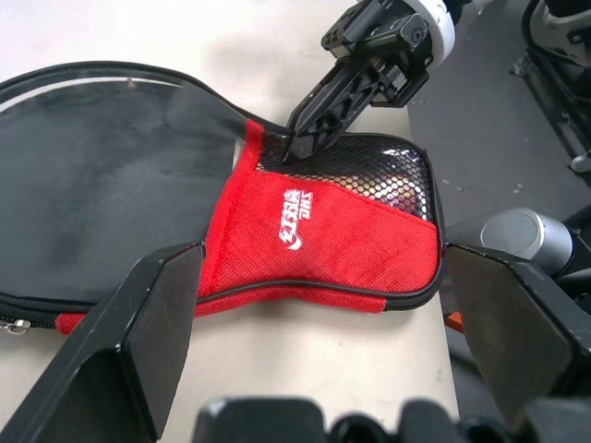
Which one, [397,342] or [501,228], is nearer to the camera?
[397,342]

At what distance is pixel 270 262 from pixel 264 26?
0.280 metres

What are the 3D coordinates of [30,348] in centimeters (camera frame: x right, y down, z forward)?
(-11.9, 5.7, 16.3)

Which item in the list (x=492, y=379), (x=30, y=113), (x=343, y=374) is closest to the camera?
(x=492, y=379)

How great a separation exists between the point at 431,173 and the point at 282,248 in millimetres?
111

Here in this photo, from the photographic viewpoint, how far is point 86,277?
0.172 m

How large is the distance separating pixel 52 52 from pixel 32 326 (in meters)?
0.240

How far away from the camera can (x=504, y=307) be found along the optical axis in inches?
3.00

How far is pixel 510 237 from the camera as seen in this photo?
0.360 m

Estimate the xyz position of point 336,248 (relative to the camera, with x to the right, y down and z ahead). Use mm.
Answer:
(21, 14, 187)

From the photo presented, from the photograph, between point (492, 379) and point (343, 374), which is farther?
point (343, 374)

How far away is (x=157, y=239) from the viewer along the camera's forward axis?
19.2 cm

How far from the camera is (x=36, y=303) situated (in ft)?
0.517

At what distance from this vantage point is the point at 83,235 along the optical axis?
186 mm

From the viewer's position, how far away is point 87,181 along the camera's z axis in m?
0.206

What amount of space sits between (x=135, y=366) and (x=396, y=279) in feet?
0.475

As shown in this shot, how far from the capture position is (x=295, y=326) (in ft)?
0.607

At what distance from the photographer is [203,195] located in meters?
0.214

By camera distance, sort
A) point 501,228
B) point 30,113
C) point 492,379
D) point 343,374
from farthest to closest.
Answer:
point 501,228 → point 30,113 → point 343,374 → point 492,379

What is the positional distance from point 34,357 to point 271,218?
4.94 inches

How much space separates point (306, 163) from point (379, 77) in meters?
0.066

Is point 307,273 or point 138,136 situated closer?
point 307,273

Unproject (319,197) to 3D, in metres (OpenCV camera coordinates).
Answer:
(0.014, -0.014, 0.202)
